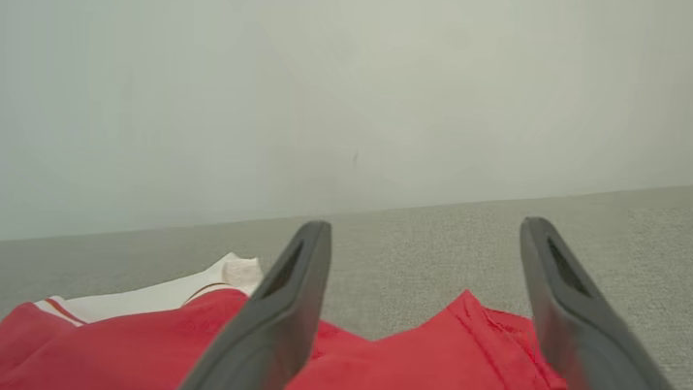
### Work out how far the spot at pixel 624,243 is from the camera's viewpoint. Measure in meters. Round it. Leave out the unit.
0.33

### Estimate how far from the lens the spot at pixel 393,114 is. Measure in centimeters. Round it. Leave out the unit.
61

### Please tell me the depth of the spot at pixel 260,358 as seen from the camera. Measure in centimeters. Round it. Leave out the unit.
8

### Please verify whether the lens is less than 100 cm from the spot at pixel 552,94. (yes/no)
Yes.

